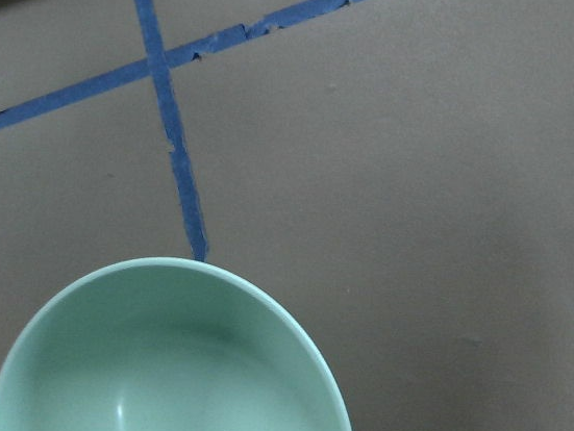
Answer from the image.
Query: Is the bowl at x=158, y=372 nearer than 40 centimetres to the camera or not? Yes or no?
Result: yes
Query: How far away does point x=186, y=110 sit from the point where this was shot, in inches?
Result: about 9.3 inches
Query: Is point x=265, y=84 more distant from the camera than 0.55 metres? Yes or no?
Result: no
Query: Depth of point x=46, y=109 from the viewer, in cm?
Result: about 25.1 centimetres
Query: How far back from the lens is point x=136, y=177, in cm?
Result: about 23.8 centimetres
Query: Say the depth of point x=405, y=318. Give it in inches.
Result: about 8.2 inches
